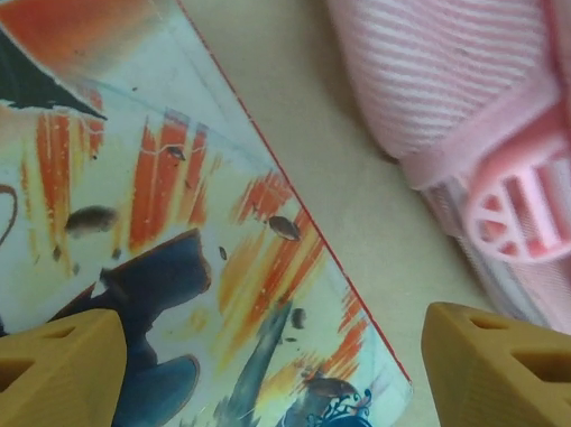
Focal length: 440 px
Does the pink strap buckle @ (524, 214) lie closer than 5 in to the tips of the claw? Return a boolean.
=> True
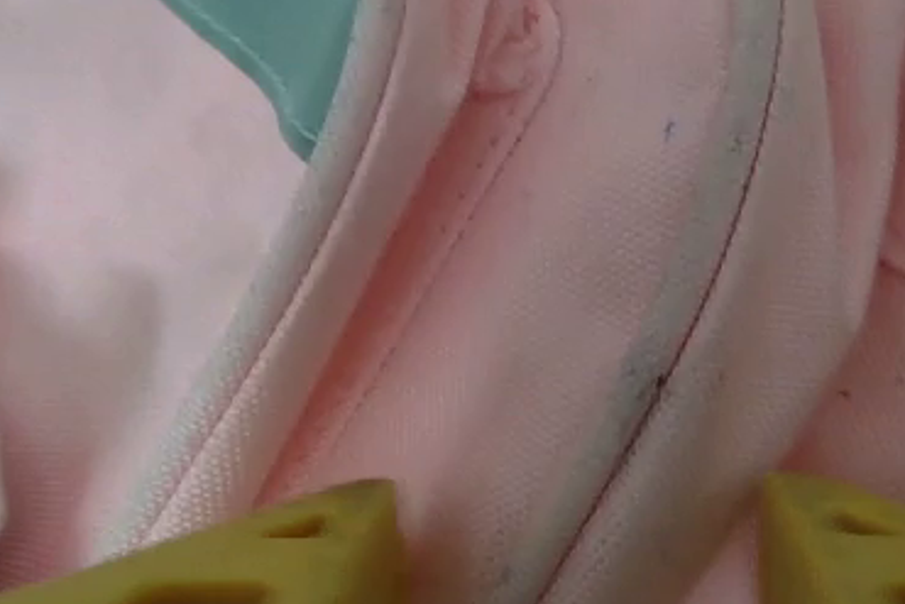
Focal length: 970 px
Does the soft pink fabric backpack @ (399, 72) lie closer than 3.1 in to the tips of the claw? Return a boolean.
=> True
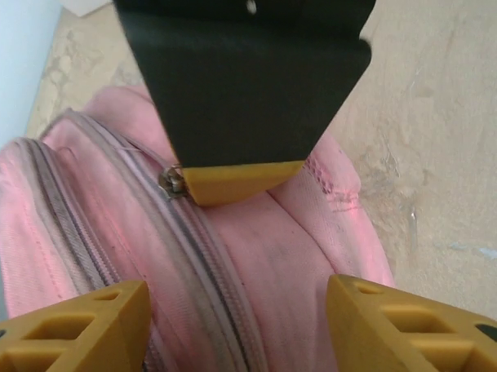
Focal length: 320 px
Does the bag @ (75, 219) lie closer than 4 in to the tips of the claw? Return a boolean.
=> True
